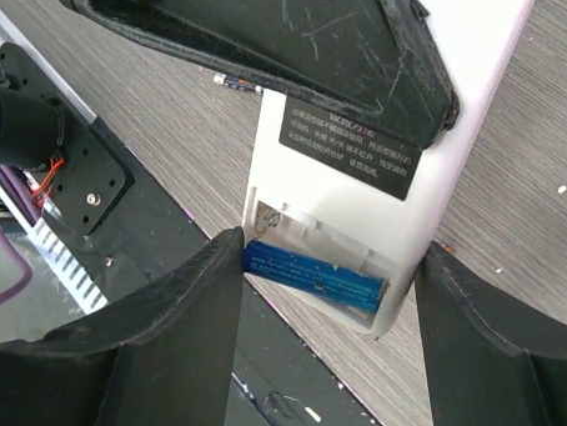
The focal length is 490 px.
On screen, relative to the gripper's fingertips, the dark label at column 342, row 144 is higher.
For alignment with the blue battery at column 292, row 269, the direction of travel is left.
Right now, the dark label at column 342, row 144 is 41 mm from the gripper tips.
